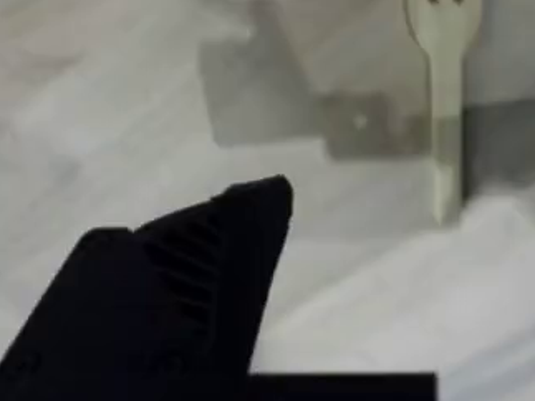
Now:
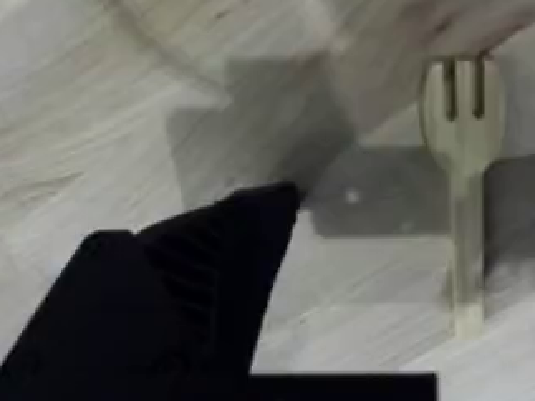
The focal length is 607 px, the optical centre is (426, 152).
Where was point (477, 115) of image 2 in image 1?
[457, 0]
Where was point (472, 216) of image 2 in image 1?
[451, 100]
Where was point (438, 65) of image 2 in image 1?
out of view
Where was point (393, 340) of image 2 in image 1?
[376, 227]
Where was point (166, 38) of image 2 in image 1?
out of view
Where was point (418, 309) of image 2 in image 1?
[400, 195]
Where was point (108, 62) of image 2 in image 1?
out of view
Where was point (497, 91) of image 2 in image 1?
out of view
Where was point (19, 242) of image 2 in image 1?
[26, 122]
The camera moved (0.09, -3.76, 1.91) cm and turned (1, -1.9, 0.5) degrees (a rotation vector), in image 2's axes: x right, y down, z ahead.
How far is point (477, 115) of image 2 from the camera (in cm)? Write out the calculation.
Same point in image 1: (457, 0)
Lens distortion: small
With the camera's turn undone = (457, 0) rotated by (-1, 1.9, -0.5) degrees = (476, 11)
Disparity in y = 11 - 115 = -104 px
Pixels from centre = 11 - 152 = -141 px
Depth = (focal length · move down - pixels from centre · move ahead) / disparity = (607 · (-3.76) - (-141) · 1.91) / (-104) = (-2282.32 - (-269.31)) / (-104) = -2013.01 / (-104) = 19.4 cm
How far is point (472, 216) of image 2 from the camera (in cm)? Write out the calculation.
Same point in image 1: (451, 100)
Lens distortion: small
With the camera's turn undone = (451, 100) rotated by (-1, 1.9, -0.5) degrees = (471, 110)
Disparity in y = 110 - 216 = -106 px
Pixels from centre = 110 - 152 = -42 px
Depth = (focal length · move down - pixels from centre · move ahead) / disparity = (607 · (-3.76) - (-42) · 1.91) / (-106) = (-2282.32 - (-80.22)) / (-106) = -2202.1 / (-106) = 20.8 cm
